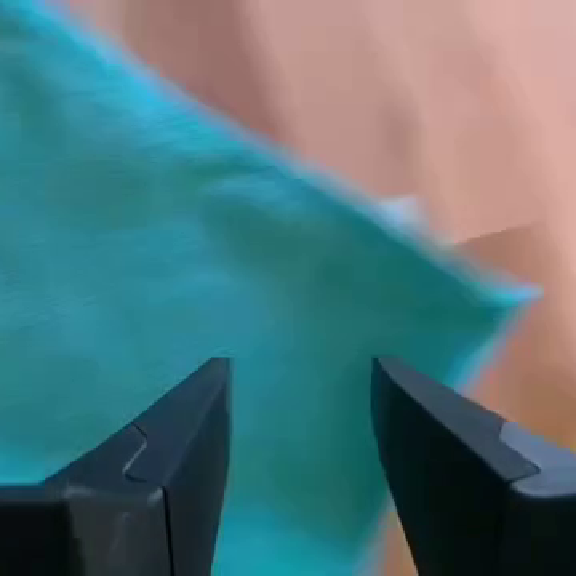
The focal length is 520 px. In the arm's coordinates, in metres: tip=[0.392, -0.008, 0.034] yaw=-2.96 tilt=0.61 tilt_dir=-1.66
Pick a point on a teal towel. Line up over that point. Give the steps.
Teal towel: at (28, 237)
Where the gripper would land: (264, 386)
Offset right in the picture ≈ -0.067 m
Offset up in the picture ≈ 0.040 m
Picture right, in the arm's axes = (cos(yaw), sin(yaw)) = (cos(-2.96), sin(-2.96)) = (-0.984, -0.181)
Picture up, in the arm's axes = (-sin(yaw), cos(yaw)) = (0.181, -0.984)
Move = offset right × picture right + offset up × picture up = -0.067 × (-0.984, -0.181) + 0.040 × (0.181, -0.984) = (0.073, -0.027) m
New position = tip + move = (0.392, -0.008) + (0.073, -0.027) = (0.465, -0.035) m
Distance to move = √(0.073² + (-0.027)²) = 0.078 m
Lined up before moving (within 0.02 m)? 0.078 ≥ 0.02, so no
